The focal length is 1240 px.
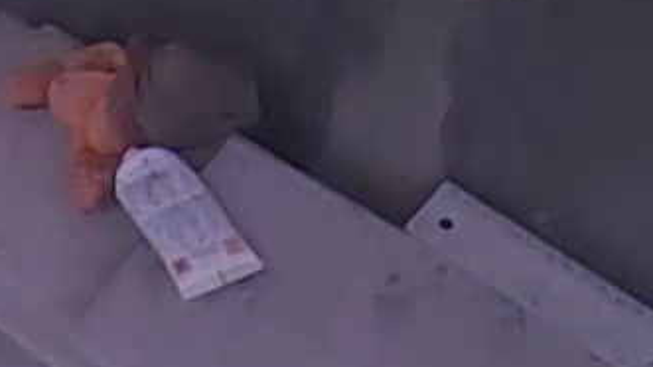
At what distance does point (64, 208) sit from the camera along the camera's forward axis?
26.24 inches

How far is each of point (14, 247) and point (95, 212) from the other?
56 millimetres

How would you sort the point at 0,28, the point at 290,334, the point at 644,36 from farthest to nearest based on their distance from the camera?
the point at 0,28
the point at 290,334
the point at 644,36

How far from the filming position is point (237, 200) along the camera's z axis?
2.103ft

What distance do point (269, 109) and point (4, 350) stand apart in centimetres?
19.7

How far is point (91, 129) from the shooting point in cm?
68.5

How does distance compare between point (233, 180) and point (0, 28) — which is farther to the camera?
point (0, 28)

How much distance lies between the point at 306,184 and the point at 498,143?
102mm

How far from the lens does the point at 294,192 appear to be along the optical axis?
0.66m

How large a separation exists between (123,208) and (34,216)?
2.34 inches

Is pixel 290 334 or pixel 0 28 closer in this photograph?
pixel 290 334

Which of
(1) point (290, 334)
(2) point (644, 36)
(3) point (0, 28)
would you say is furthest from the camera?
(3) point (0, 28)

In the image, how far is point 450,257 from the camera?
2.118ft

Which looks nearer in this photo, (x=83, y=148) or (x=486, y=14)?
(x=486, y=14)

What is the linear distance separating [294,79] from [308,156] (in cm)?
4.6

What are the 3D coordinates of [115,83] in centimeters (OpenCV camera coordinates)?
(-11.5, -5.4, 67.3)

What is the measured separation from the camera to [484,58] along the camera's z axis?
1.999 ft

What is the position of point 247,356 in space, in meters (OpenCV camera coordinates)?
(-0.040, 0.088, 0.631)

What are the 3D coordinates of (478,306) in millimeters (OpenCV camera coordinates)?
(75, 62, 633)

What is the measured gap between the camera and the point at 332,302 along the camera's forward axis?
2.066 ft

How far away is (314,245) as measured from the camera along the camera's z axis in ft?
2.08

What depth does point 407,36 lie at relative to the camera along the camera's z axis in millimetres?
626

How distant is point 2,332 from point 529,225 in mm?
290
